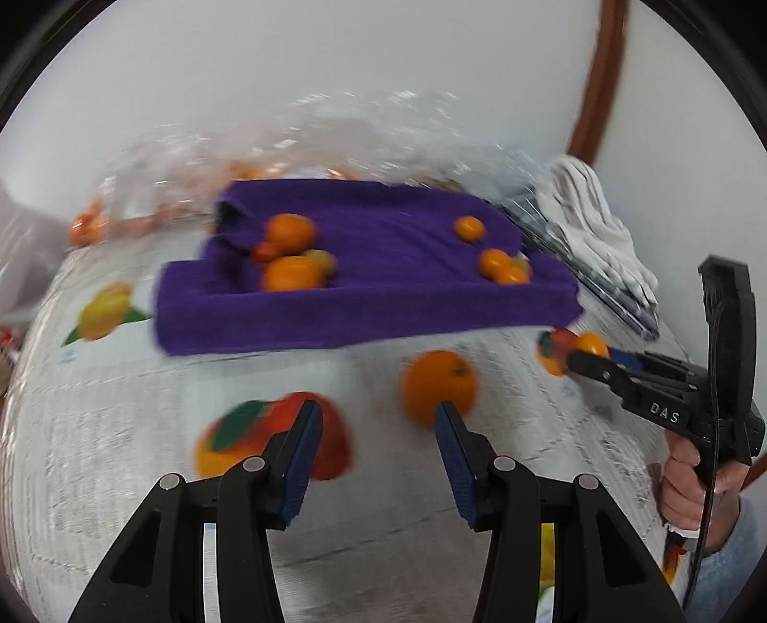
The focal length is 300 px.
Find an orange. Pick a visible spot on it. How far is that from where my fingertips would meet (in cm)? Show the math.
Where the fingertips would meet: pixel (378, 409), depth: about 13.1 cm
Orange: pixel (440, 375), depth: about 14.6 cm
Forward = object depth - fingertip depth = 14.6 - 13.1 = 1.5 cm
Right of the fingertips: about 3.2 cm
Down from the fingertips: about -1.3 cm
Distance = sqrt(forward^2 + right^2 + down^2) = sqrt(1.5^2 + 3.2^2 + (-1.3)^2) = 3.8 cm
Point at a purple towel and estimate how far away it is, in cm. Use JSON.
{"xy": [374, 236], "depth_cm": 28.7}
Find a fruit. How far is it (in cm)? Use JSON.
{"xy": [294, 271], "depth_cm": 18.0}
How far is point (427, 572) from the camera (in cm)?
10.3
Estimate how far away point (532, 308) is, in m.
0.233
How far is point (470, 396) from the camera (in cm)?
14.7
